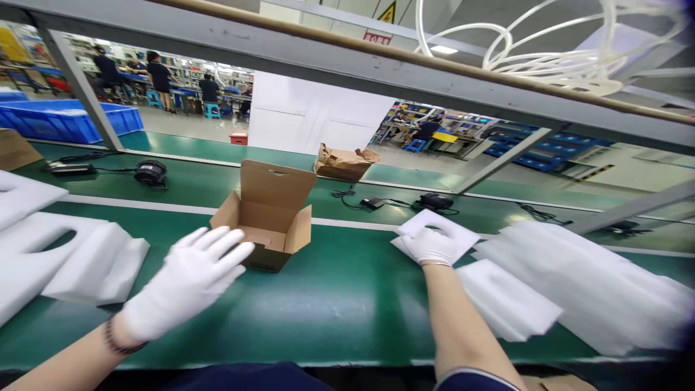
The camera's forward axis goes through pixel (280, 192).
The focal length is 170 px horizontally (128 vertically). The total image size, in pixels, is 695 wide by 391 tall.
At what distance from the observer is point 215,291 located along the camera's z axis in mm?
213

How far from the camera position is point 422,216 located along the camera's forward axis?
1.723 ft

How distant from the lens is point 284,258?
39.8 centimetres

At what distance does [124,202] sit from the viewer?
1.700 ft

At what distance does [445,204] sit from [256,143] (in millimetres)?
1777

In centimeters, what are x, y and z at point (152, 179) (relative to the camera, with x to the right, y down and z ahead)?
(-48.1, -6.4, 63.4)

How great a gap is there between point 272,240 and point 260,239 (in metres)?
0.038

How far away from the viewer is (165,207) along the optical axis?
52.7cm

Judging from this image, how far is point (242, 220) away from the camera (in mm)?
512

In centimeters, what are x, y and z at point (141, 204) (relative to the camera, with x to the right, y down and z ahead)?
(-43.0, 5.1, 52.0)

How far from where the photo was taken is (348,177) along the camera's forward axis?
96.2 cm

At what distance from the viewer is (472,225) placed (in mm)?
1274

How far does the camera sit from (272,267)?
1.337 ft

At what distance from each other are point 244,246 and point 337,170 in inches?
32.56

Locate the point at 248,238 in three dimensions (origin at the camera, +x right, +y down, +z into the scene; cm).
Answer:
(-9.0, 17.2, 48.0)
